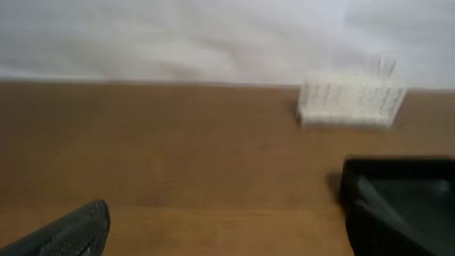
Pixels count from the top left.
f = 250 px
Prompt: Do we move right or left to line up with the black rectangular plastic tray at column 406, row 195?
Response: Confirmed: right.

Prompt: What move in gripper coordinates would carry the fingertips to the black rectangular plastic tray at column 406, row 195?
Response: Move 23.2 cm to the right, 15.6 cm down and 19.5 cm forward.

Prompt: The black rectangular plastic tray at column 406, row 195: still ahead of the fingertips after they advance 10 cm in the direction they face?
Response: Yes.

